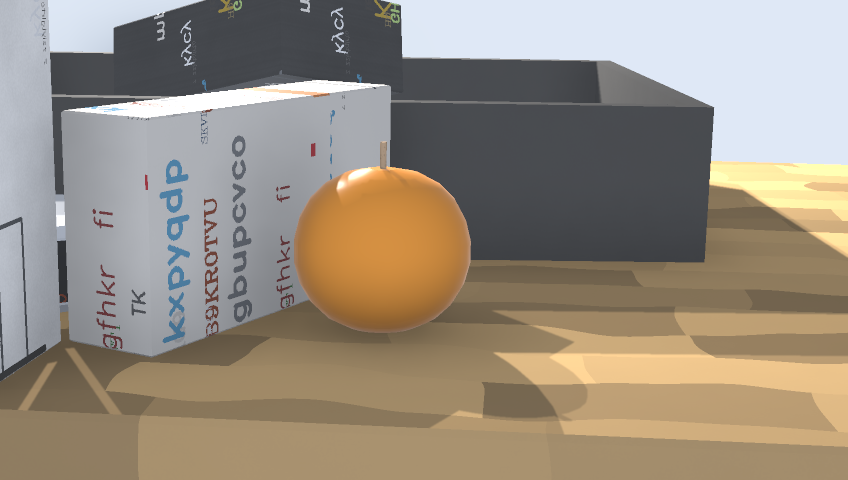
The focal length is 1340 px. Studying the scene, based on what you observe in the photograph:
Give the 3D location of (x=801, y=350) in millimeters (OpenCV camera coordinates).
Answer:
(141, 41, 501)

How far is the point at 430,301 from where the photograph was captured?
19.42 inches

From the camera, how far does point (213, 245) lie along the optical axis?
49.8 centimetres

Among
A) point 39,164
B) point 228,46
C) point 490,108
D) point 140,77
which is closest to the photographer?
point 39,164

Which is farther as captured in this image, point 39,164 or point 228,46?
point 228,46

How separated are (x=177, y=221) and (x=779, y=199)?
464 mm

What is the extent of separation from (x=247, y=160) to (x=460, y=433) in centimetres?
15.7

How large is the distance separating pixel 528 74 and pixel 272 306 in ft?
1.389

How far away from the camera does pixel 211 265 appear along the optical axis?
1.636ft

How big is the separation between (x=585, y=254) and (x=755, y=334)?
13.6 cm

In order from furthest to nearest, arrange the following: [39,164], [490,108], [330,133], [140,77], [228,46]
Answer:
[140,77], [228,46], [490,108], [330,133], [39,164]

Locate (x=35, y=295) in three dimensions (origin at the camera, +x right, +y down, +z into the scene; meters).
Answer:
(-0.136, 0.019, 0.468)

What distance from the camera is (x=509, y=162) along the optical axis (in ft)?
2.077

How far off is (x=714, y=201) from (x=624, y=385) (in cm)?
38.2

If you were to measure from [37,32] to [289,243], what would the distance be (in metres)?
0.135

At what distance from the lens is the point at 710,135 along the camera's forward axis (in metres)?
0.633

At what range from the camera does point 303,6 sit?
2.379 feet

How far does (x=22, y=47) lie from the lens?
0.449 meters

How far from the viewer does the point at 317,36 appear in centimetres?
73.1

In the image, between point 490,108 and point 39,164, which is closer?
point 39,164

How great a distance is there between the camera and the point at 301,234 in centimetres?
49.8

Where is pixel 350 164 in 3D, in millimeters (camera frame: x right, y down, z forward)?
(-32, -32, 575)
